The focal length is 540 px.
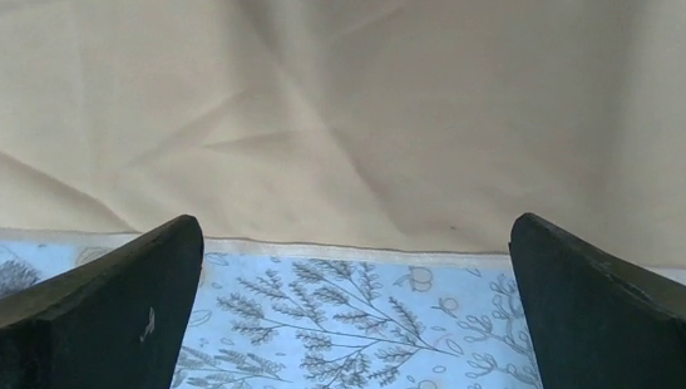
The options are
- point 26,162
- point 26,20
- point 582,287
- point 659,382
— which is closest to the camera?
point 659,382

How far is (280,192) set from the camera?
242 millimetres

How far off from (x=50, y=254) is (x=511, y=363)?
240 millimetres

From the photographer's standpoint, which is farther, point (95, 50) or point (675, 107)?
point (95, 50)

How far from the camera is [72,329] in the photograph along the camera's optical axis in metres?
0.09

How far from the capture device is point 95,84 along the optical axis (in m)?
0.23

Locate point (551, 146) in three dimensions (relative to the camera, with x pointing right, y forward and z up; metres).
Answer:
(0.081, 0.207, 0.019)

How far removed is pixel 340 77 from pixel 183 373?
0.20 m

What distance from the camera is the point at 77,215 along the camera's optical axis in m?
0.27

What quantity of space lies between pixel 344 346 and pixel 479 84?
5.91 inches

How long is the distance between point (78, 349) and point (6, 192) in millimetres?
226

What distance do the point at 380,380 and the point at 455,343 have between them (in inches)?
1.88

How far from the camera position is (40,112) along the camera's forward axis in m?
0.25

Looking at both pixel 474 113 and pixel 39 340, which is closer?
pixel 39 340

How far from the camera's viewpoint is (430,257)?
9.56 inches

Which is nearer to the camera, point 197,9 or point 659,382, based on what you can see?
point 659,382

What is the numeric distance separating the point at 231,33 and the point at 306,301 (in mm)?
132

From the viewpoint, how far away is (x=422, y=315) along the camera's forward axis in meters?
0.26

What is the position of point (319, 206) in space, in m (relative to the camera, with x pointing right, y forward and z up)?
(-0.010, 0.242, -0.005)

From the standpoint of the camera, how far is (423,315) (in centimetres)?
25.9

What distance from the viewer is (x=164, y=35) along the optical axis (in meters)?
0.22

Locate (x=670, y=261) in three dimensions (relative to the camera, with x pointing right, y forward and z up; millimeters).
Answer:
(135, 221, -28)

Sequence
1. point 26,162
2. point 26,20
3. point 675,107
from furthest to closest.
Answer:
point 26,162 > point 26,20 > point 675,107
